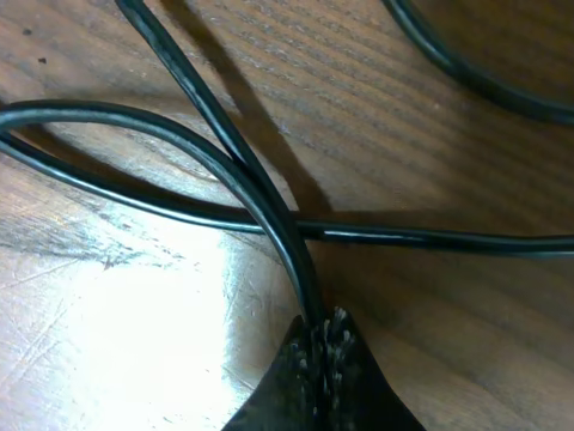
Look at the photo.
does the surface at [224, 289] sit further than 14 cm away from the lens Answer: No.
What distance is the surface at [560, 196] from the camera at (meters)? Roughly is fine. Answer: 0.09 m.
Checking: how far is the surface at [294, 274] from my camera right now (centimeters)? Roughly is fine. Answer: 9 cm.
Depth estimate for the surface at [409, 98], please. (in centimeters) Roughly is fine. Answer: 9 cm.
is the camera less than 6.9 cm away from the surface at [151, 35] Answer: No.
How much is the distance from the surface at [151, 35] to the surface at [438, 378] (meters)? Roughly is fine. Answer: 0.11 m.
